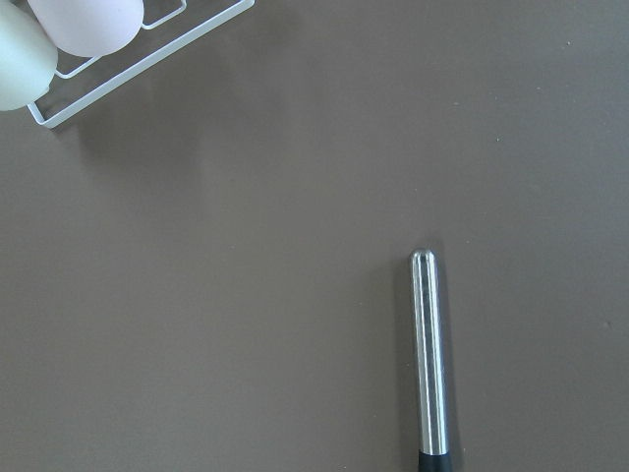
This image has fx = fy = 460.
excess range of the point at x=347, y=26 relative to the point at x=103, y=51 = 3.2 in.
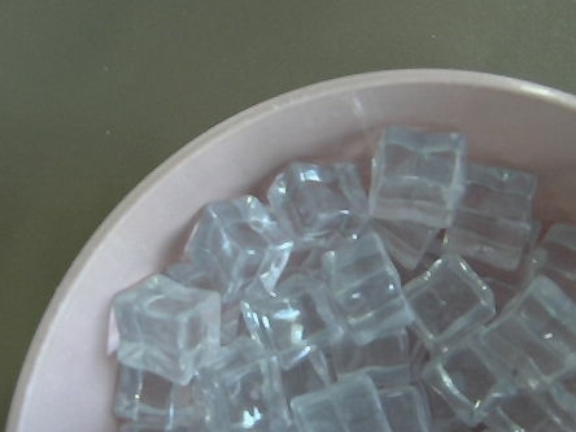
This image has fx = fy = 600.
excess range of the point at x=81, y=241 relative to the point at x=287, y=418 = 2.5 in.
